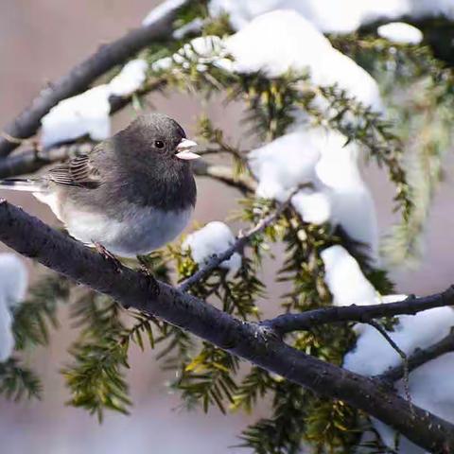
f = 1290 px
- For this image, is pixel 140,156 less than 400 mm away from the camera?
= no
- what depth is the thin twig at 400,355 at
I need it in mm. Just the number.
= 579
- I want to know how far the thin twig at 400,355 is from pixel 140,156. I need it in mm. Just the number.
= 214
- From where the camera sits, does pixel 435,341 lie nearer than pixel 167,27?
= yes
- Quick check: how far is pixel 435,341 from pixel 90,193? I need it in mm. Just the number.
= 200
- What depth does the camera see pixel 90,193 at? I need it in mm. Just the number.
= 694
